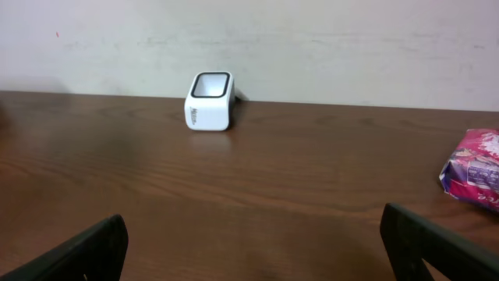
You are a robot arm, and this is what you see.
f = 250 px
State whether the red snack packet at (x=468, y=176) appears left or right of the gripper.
right

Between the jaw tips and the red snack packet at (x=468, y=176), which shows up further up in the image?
the red snack packet at (x=468, y=176)

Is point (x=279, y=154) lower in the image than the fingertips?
no

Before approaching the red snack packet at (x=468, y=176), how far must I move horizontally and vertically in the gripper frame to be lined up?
right 266 millimetres, down 95 millimetres

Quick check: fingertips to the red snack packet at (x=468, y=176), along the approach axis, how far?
roughly 186 millimetres

